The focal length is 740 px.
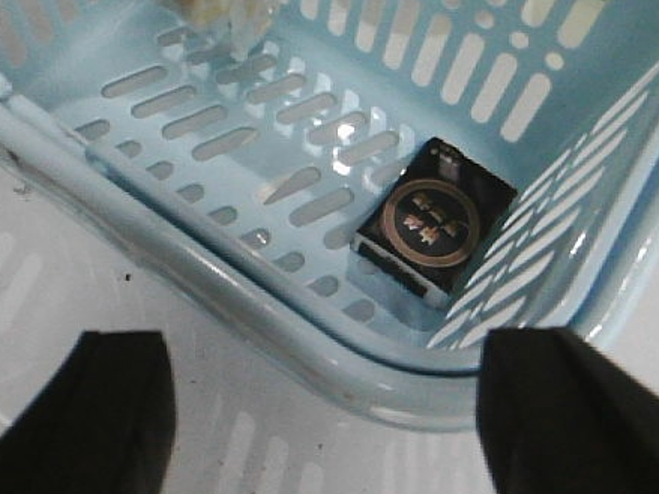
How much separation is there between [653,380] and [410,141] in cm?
17.5

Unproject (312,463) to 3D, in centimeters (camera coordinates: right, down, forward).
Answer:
(-0.8, 10.0, 35.5)

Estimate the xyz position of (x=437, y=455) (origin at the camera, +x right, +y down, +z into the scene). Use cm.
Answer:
(5.1, 9.8, 36.2)

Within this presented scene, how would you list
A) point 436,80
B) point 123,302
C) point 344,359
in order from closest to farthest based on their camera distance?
point 344,359, point 123,302, point 436,80

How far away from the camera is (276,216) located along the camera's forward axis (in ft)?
1.288

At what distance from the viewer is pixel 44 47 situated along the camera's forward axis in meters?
0.393

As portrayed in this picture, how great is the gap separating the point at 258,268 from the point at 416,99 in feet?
0.844

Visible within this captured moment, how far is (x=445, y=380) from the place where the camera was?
7.12 inches

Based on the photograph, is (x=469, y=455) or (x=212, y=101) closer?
(x=469, y=455)

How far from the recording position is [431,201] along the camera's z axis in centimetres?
37.6

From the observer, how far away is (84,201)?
0.192m

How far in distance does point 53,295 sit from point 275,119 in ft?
0.497

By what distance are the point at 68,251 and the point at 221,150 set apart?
9.6 cm

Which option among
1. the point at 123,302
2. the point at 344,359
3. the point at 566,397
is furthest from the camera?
the point at 123,302

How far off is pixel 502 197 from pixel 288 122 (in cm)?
12.5

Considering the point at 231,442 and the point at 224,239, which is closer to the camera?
the point at 224,239

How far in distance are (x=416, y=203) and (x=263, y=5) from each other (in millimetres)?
124

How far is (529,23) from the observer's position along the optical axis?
33.7 cm

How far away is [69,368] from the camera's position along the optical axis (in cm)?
10.3

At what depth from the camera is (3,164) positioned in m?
0.206

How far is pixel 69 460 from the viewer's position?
0.085m

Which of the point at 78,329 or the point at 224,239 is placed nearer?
the point at 224,239

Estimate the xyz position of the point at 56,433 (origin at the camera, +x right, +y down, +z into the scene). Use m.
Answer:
(-0.032, 0.022, 0.090)
